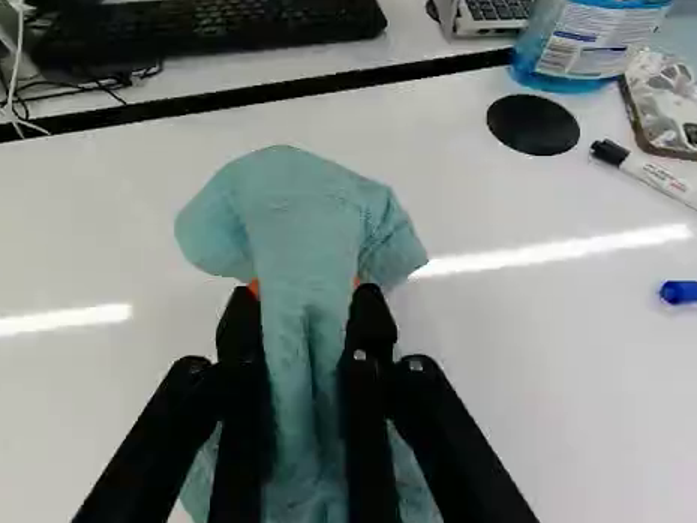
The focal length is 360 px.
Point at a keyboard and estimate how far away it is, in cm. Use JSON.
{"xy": [96, 35], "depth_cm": 44.1}
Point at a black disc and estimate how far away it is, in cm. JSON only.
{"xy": [529, 123], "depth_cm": 36.8}
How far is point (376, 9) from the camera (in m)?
0.45
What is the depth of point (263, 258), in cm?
13.8
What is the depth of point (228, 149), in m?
0.38
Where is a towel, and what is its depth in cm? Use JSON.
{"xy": [285, 218], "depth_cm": 14.7}
